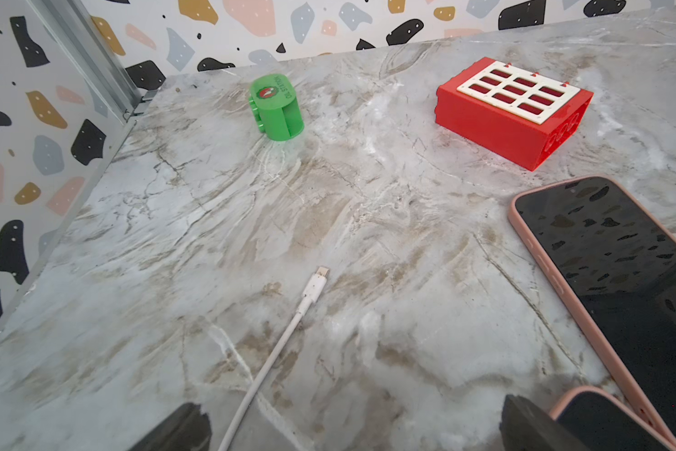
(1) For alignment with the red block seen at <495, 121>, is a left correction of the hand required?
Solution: no
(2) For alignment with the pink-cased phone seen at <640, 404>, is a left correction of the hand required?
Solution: no
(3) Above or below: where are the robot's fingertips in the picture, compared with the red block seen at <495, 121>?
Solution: below
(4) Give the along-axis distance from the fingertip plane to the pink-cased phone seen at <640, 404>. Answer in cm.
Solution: 2.8 cm
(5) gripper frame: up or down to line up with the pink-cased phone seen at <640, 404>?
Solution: down
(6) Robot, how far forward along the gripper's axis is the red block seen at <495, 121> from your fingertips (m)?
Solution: 0.185 m
